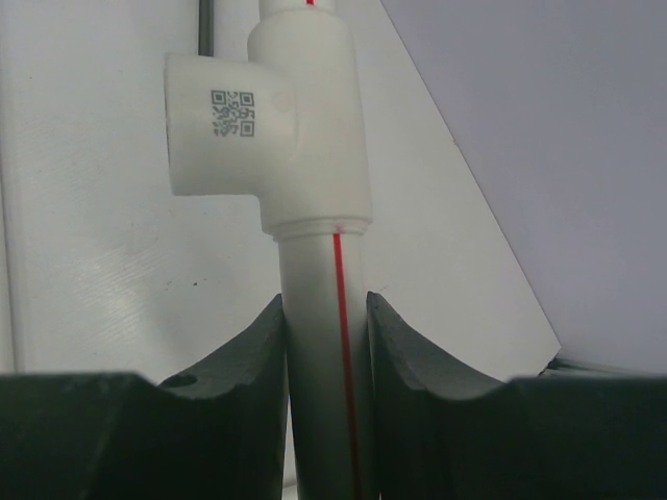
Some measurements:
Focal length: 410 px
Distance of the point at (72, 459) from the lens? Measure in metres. 0.031
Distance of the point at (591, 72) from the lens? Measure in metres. 0.458
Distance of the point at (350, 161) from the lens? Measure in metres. 0.111
